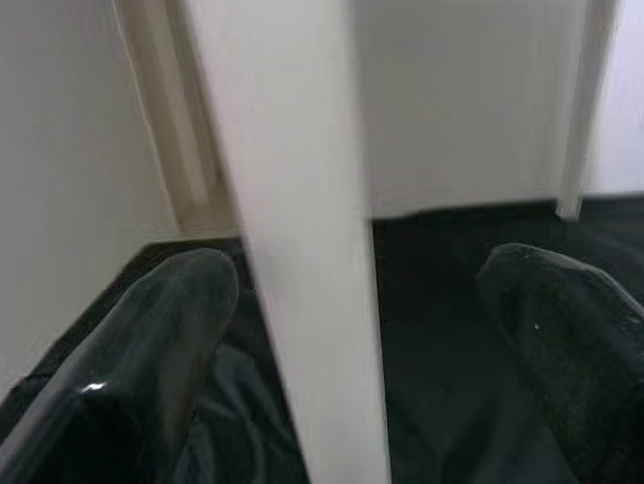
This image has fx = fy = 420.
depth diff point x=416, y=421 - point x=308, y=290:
15.5 cm
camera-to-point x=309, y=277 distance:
11.4 cm
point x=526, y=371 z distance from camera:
8.2 cm
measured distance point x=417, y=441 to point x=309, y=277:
19.4 cm
